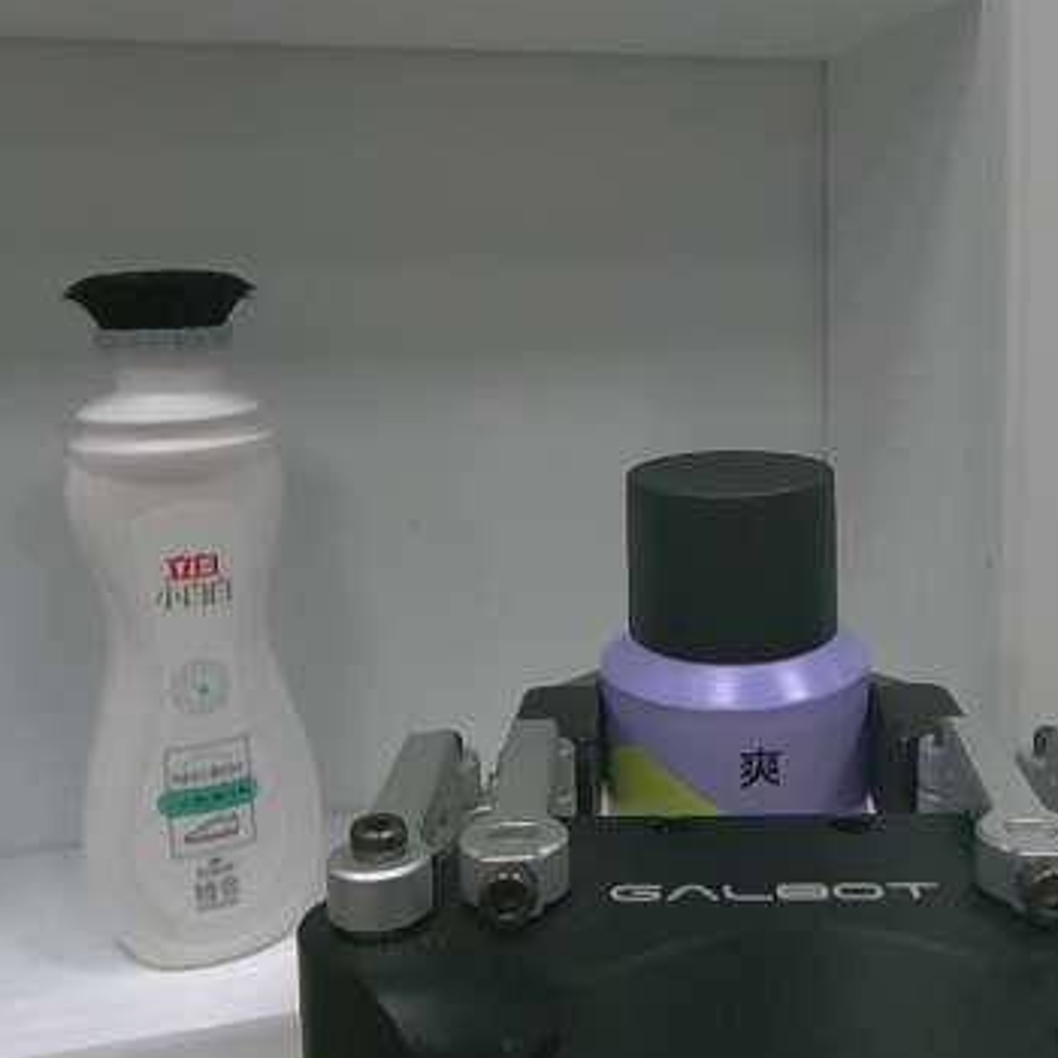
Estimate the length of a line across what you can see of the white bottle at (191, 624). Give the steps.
True span ≈ 14.4 cm
Opposite edges: (171, 269), (212, 966)
Span in the image = √((212 - 171)² + (966 - 269)²) = 698 px
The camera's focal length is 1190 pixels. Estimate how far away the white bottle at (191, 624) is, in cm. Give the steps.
Depth = focal length · true span / span in the image = 1190 · 14.4 / 698 = 24.6 cm
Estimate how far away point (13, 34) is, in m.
0.27
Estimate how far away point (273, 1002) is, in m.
0.24
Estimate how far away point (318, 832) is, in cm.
26.9
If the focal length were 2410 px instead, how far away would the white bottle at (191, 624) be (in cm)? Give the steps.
Depth = focal length · true span / span in the image = 2410 · 14.4 / 698 = 49.7 cm
